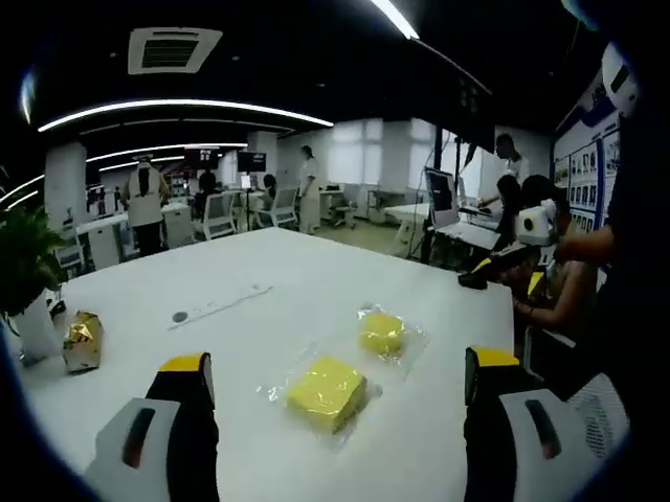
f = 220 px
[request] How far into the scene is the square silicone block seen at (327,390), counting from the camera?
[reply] In camera coordinates, the square silicone block seen at (327,390) has a depth of 22.7 cm.
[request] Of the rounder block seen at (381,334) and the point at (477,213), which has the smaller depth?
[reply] The rounder block seen at (381,334) and the point at (477,213) differ in depth, and the closer of them is the rounder block seen at (381,334).
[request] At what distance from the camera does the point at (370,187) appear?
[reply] The point at (370,187) appears at a camera distance of 485.6 cm.
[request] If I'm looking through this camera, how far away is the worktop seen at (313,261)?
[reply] In this image, the depth of the worktop seen at (313,261) is roughly 74.1 cm.
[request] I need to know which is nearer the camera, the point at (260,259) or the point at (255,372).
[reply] Comparing the point at (260,259) and the point at (255,372), the smaller distance from the camera belongs to the point at (255,372).
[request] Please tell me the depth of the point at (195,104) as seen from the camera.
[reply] The camera is separated from the point at (195,104) by 264.0 cm.
